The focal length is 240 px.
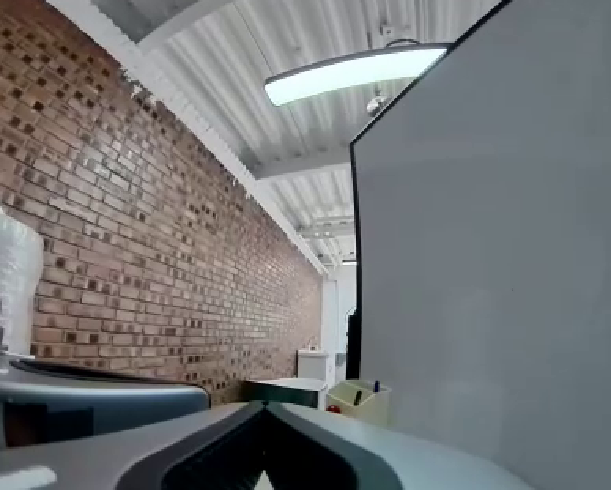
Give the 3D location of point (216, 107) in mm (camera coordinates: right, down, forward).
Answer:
(-766, -1276, 1980)

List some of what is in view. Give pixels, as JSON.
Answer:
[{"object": "tray", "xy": [361, 397]}]

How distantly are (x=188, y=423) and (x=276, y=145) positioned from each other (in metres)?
2.690

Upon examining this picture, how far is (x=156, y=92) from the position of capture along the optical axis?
50.48 inches

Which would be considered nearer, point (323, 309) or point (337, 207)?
point (337, 207)

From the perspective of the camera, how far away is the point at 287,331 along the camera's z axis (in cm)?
301.9

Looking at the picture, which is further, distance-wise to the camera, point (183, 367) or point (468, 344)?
point (183, 367)

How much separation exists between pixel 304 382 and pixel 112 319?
1924 millimetres

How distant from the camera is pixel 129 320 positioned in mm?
965

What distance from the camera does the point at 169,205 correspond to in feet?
4.435

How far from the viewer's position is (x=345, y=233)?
154.28 inches

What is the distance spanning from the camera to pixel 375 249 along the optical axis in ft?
2.034

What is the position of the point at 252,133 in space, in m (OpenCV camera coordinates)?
(-0.503, -1.139, 2.305)

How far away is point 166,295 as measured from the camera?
1231 mm

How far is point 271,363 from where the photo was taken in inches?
97.36

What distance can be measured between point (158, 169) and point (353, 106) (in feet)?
5.677

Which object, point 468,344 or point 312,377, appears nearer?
point 468,344

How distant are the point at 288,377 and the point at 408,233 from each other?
3.020 metres
